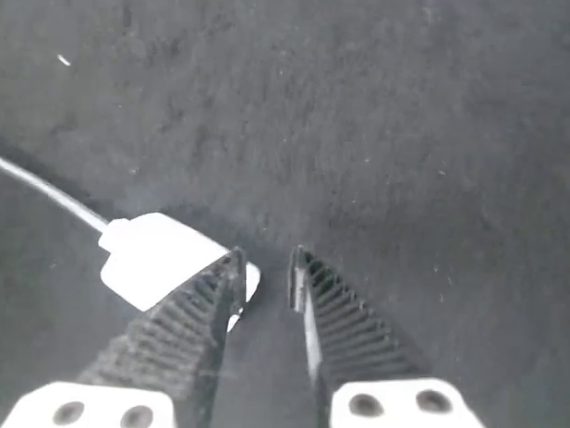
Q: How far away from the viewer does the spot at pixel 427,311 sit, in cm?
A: About 16.3 cm
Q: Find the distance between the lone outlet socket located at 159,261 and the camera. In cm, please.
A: About 14.1 cm
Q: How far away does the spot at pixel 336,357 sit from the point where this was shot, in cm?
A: About 8.9 cm
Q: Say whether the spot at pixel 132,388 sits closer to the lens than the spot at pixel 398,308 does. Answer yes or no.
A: Yes
